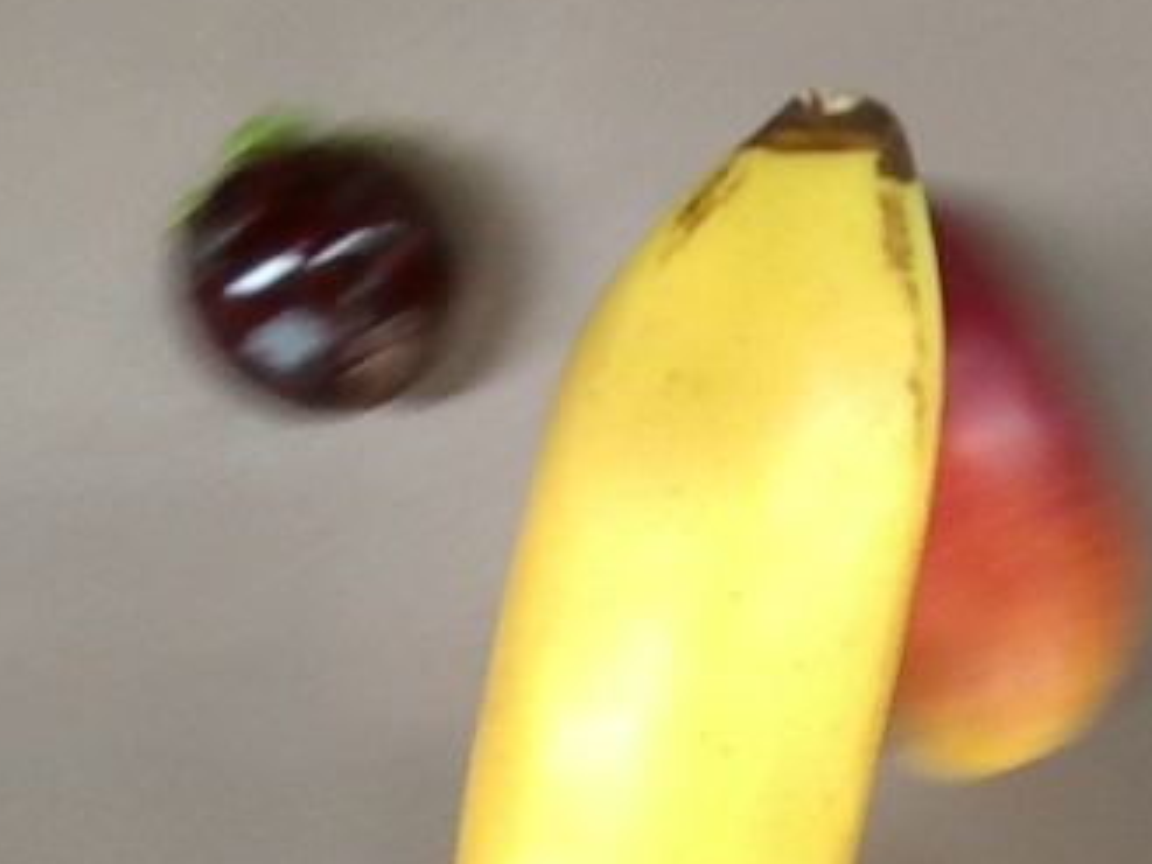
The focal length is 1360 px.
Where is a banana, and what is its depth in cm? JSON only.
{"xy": [709, 592], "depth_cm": 11.1}
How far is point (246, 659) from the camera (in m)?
0.337
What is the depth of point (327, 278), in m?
0.271
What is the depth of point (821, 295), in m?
0.114
